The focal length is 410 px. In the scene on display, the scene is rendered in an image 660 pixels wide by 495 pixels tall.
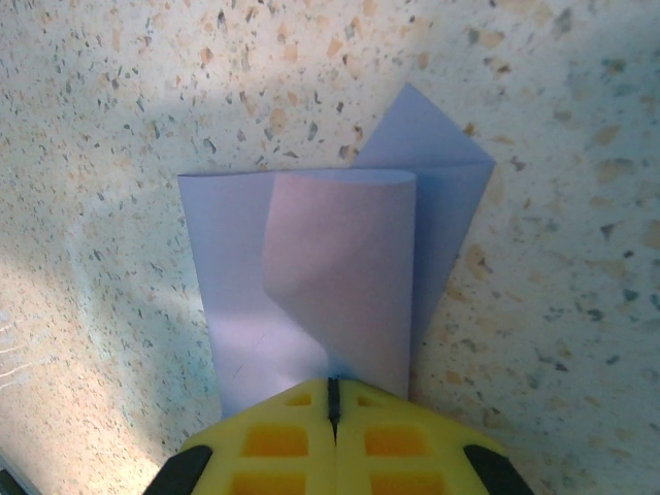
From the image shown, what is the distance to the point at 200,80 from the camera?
0.092 metres

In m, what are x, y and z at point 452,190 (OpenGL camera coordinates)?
(0.019, 0.010, -0.064)

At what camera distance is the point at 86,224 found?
0.148 m

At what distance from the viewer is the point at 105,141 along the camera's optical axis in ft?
0.406

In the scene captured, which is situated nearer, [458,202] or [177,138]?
[458,202]

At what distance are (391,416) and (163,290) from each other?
8.7cm

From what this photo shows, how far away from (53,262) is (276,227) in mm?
148

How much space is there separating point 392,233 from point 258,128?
3.8 centimetres

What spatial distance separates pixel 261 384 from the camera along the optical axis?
108mm

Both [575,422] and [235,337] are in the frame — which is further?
[235,337]

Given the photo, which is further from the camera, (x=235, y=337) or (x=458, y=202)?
(x=235, y=337)

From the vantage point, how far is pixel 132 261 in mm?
135

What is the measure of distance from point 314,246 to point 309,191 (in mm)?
11

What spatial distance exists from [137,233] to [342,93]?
0.088 metres

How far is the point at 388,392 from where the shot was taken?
83 mm

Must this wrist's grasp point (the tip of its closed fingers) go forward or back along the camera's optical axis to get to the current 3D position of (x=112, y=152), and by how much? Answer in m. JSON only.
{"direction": "forward", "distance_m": 0.030}

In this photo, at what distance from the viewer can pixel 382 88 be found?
6.7 centimetres

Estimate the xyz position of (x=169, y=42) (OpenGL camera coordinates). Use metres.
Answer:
(-0.038, 0.049, -0.094)

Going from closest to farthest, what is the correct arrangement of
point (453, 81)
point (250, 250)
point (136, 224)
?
point (453, 81), point (250, 250), point (136, 224)

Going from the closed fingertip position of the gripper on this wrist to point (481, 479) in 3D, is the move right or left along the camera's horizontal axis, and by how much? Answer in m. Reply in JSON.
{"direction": "right", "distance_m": 0.019}

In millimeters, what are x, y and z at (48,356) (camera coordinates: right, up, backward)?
(-160, -59, -226)

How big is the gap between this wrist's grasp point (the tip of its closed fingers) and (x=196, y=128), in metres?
0.073

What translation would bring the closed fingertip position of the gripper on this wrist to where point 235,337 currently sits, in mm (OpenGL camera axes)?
(-27, 11, -16)

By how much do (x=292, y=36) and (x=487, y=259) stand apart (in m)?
0.053

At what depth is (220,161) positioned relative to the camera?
0.095 metres

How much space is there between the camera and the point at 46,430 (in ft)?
0.923

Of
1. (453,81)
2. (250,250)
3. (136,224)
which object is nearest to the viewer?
(453,81)
